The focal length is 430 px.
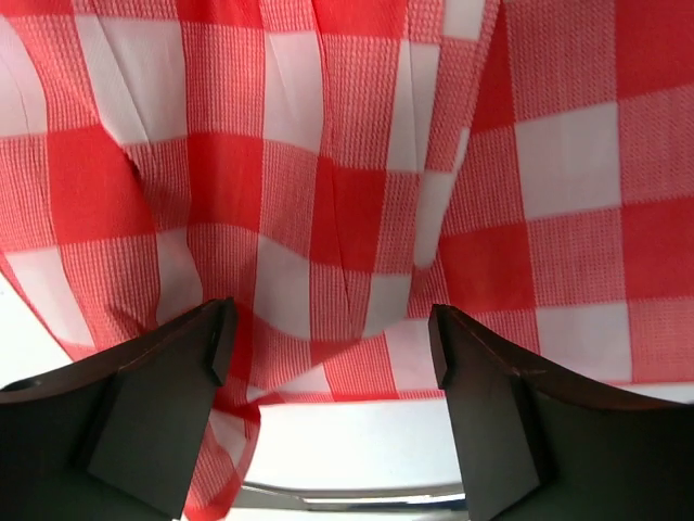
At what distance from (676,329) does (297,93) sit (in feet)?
0.47

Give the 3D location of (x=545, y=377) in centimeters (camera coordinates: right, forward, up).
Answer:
(3.9, 8.3, -2.2)

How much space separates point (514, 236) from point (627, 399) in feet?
0.27

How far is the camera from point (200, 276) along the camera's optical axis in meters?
0.16

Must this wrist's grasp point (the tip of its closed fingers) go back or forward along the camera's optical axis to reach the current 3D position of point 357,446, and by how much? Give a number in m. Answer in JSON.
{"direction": "forward", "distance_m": 0.064}

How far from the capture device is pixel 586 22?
0.12 meters

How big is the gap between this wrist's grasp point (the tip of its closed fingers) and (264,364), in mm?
38

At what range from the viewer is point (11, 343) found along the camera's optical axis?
213mm

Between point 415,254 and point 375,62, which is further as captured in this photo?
point 415,254

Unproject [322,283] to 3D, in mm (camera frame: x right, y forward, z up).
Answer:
(-8, 137, -6)

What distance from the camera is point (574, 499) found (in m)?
0.06

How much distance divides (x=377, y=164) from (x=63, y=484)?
0.311ft

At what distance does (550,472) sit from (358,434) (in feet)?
0.51

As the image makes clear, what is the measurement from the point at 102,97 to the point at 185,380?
0.08 meters

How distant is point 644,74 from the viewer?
0.385 feet

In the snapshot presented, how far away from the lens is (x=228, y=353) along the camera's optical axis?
0.15 metres

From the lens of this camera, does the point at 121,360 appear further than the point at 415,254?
No

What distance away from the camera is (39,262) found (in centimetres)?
12.2

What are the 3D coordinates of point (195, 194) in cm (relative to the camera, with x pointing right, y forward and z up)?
(-5.1, 14.3, 2.3)

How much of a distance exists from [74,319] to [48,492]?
72 millimetres

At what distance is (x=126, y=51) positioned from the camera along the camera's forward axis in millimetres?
110

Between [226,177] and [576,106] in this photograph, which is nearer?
[576,106]

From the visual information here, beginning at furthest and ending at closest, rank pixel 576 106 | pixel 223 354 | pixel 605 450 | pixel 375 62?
1. pixel 223 354
2. pixel 576 106
3. pixel 375 62
4. pixel 605 450

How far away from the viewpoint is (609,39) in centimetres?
11.6

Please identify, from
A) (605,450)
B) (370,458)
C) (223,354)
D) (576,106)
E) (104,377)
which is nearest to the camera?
(605,450)

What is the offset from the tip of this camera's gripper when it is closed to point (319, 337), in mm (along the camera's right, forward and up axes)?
(-4, -1, -9)

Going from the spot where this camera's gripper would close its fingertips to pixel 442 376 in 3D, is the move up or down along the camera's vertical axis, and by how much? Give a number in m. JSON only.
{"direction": "down", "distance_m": 0.020}
